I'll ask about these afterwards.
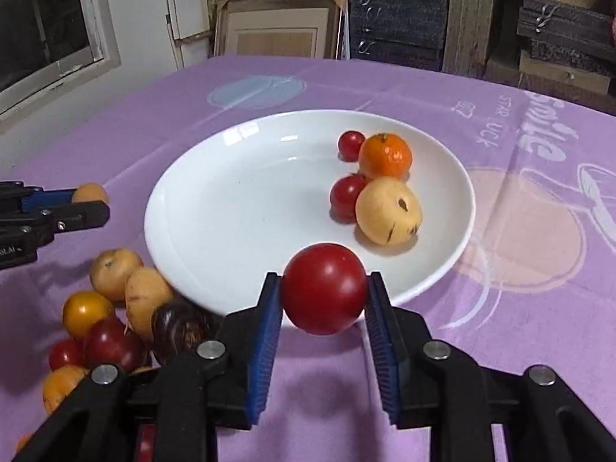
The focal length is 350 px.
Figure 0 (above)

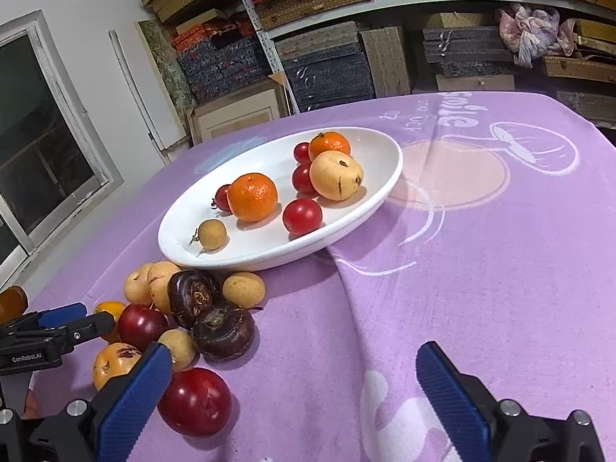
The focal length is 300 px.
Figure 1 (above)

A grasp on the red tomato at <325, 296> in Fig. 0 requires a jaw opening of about 2.9 centimetres.
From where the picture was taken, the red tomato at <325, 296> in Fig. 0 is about 10.9 centimetres away.
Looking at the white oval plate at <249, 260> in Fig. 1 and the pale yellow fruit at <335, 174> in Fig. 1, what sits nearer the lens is the white oval plate.
